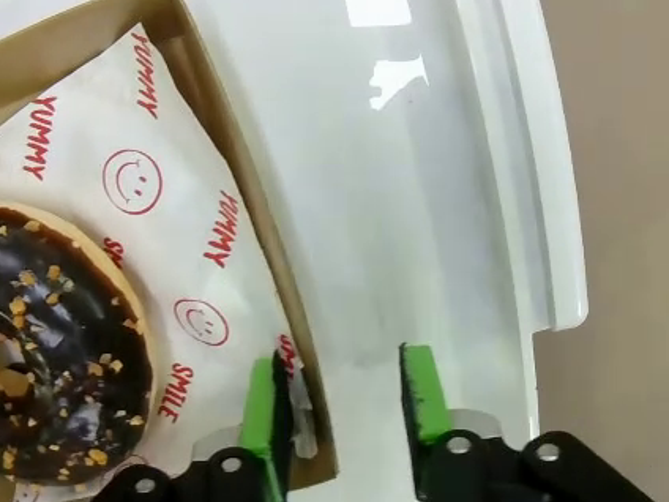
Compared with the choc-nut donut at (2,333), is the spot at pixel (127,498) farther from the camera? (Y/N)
N

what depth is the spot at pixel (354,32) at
approximately 13.5 centimetres

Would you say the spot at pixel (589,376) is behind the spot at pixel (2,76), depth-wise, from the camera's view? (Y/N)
Y

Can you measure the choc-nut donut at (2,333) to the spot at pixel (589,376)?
approximately 18.4 centimetres

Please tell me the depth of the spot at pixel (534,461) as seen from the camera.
approximately 10.0 centimetres

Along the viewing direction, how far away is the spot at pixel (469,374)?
approximately 16.7 centimetres

